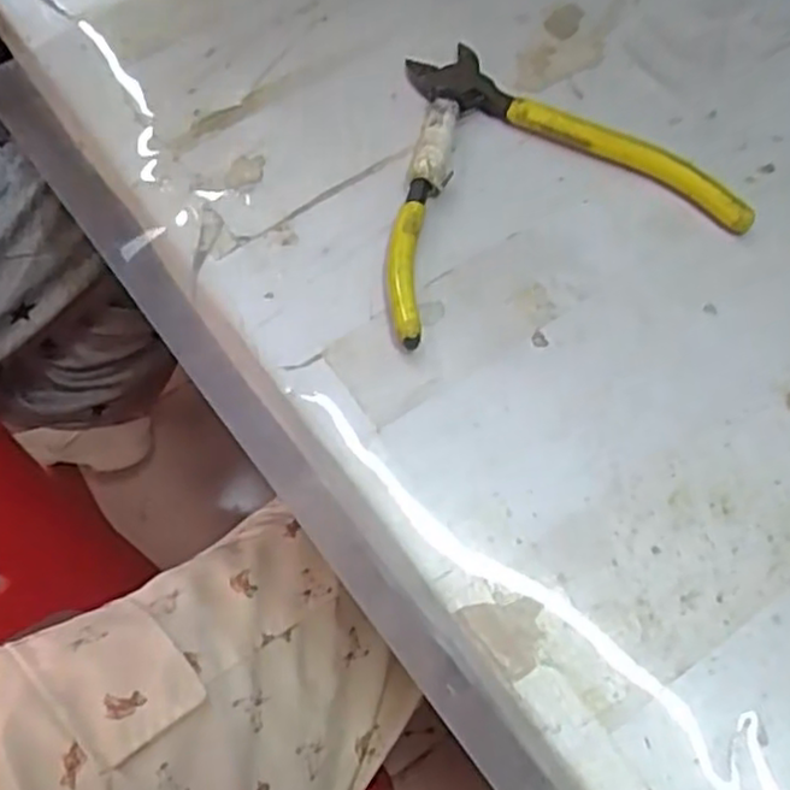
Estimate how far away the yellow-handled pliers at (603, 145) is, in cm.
32.3
